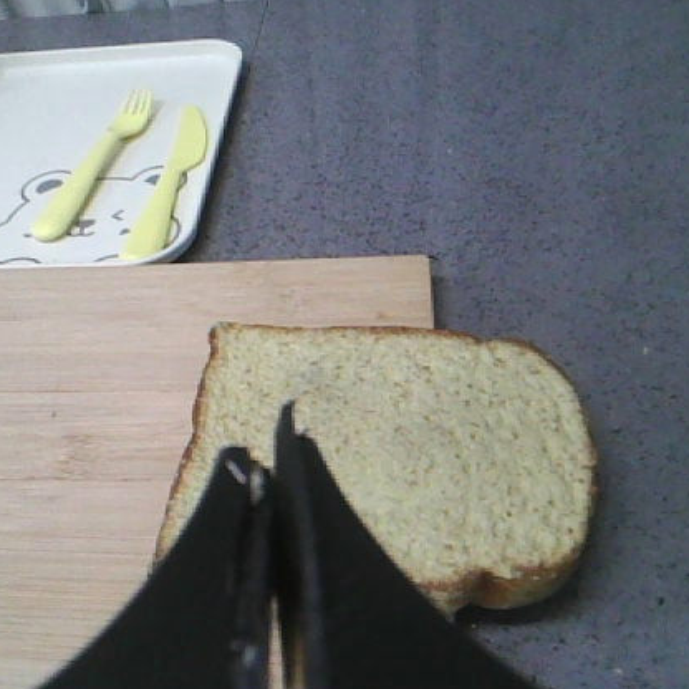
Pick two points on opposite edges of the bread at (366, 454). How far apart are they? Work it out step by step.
Actual size ≈ 13.9 cm
Endpoints: (194, 421), (591, 498)
Size in pixels = √((591 - 194)² + (498 - 421)²) = 404 px
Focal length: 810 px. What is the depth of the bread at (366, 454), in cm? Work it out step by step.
Distance = focal length × actual size / size in pixels = 810 × 13.9 / 404 = 27.9 cm
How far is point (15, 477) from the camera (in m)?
0.320
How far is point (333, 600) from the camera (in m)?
0.075
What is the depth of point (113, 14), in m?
0.720
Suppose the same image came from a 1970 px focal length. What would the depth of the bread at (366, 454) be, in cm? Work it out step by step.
Distance = focal length × actual size / size in pixels = 1970 × 13.9 / 404 = 67.8 cm
